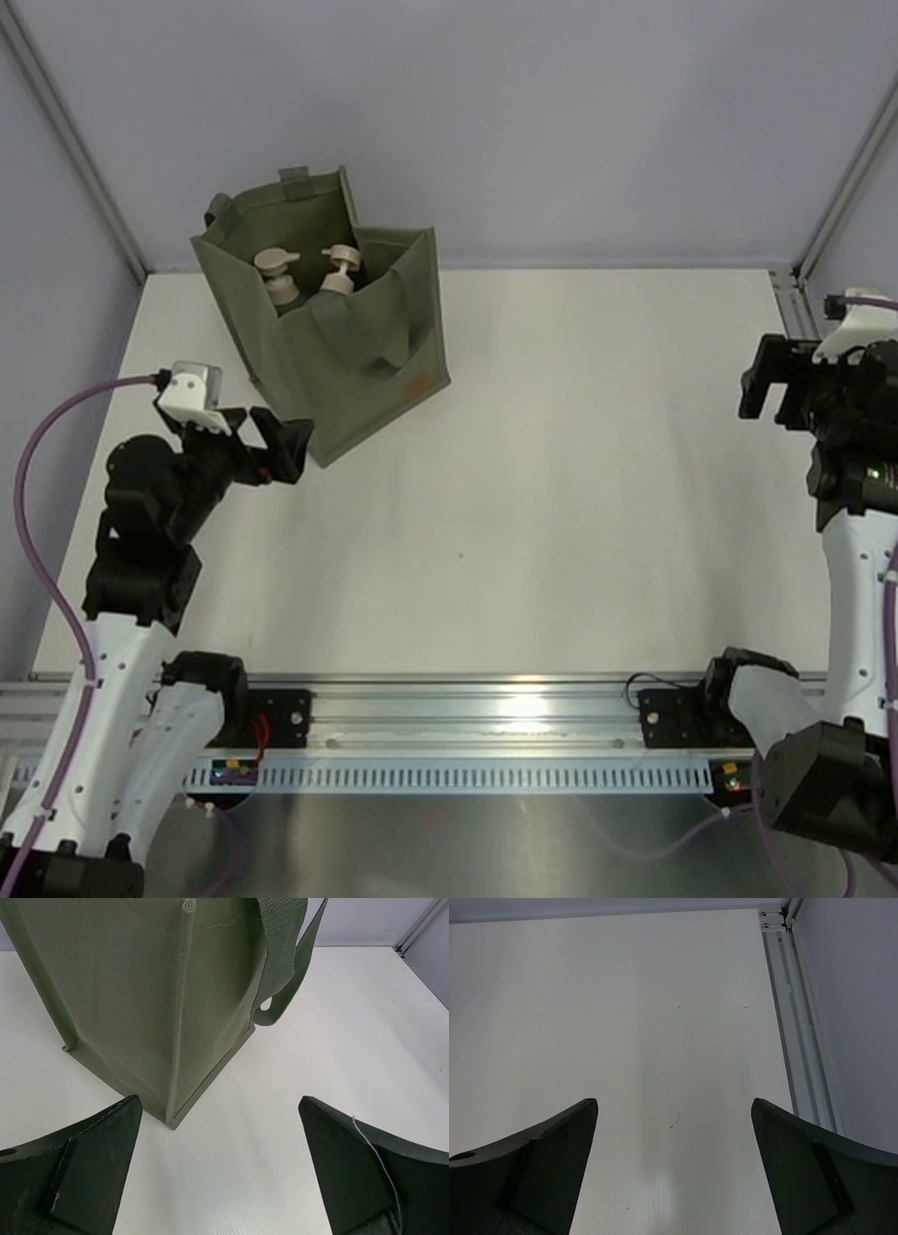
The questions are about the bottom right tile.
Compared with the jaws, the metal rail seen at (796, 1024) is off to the right.
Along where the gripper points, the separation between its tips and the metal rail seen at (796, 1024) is 11 in.
